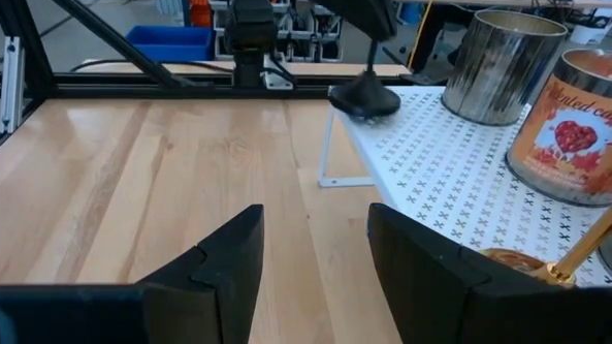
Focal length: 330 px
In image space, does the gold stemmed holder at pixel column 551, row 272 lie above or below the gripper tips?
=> below
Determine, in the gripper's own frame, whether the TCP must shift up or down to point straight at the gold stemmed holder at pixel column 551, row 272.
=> down
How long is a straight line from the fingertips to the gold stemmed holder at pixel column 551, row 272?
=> 12.8 cm
